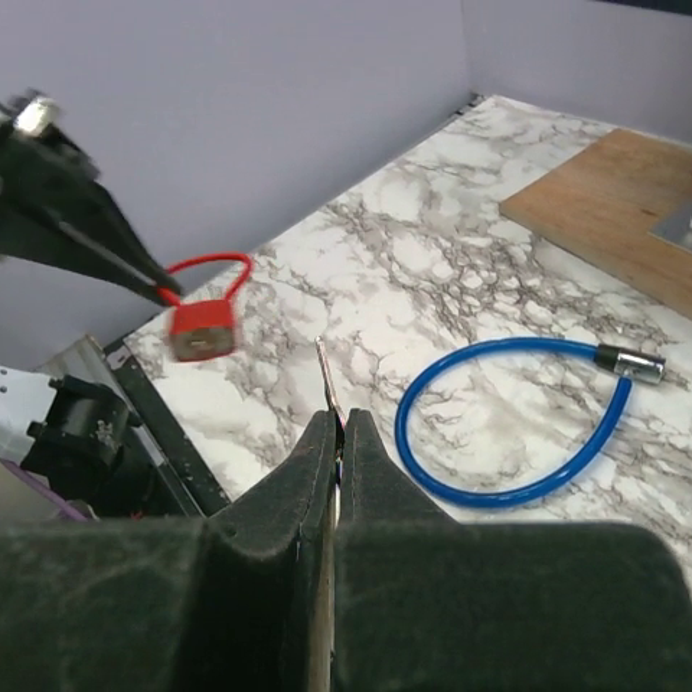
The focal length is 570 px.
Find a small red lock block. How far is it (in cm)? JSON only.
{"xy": [202, 327], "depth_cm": 28.1}
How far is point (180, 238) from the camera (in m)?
0.788
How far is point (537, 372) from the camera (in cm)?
55.9
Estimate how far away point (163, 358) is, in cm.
70.9
